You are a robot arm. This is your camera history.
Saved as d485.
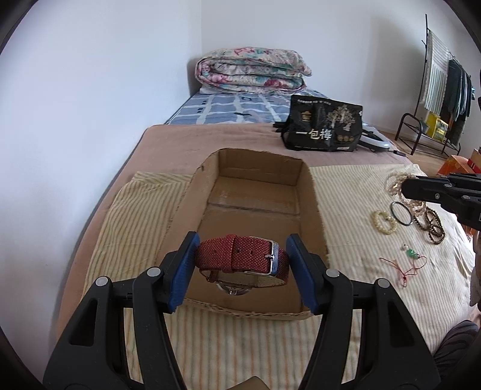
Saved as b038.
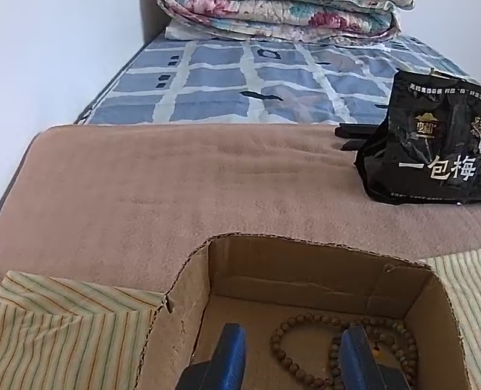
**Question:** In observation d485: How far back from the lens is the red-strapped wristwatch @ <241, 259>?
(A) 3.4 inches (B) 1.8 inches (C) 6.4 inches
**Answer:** A

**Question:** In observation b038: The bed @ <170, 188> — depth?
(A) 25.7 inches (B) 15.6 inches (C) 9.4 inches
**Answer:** B

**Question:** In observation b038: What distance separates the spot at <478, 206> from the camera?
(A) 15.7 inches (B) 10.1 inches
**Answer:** A

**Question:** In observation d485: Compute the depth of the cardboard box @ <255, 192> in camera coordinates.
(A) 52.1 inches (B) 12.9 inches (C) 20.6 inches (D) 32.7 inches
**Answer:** B

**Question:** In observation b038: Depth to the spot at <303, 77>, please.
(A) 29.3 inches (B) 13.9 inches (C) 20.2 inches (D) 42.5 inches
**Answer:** A

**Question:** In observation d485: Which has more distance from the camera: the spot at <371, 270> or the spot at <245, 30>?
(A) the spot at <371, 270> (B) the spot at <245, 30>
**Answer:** B

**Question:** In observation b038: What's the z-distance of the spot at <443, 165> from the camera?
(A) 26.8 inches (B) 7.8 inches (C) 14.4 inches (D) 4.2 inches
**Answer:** C

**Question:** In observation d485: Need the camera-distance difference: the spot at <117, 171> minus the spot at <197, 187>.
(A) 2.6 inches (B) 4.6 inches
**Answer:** B

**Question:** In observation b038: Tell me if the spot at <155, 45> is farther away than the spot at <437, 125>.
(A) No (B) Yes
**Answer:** B

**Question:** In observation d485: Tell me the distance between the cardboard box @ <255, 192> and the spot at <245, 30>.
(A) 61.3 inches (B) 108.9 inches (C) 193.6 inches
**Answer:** A

